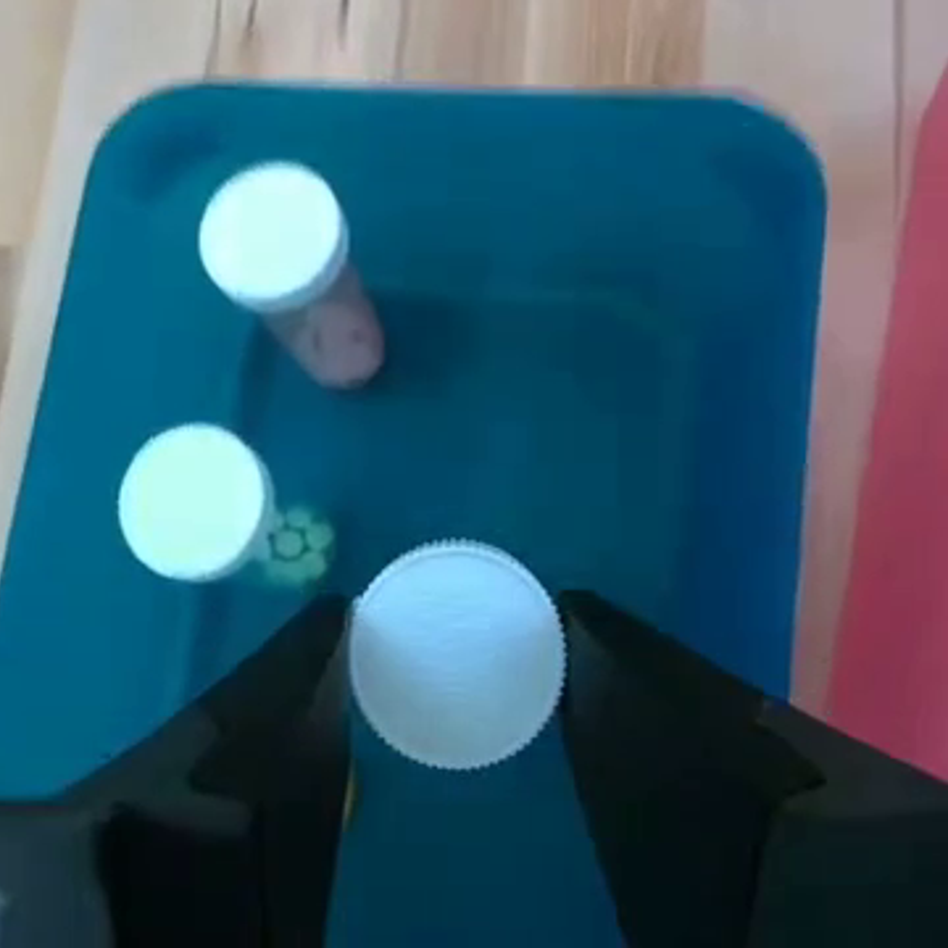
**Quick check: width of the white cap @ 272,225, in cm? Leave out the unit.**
2.6

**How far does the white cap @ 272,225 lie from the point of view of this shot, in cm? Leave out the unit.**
15.2

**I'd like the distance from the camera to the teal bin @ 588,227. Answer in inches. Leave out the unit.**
6.8

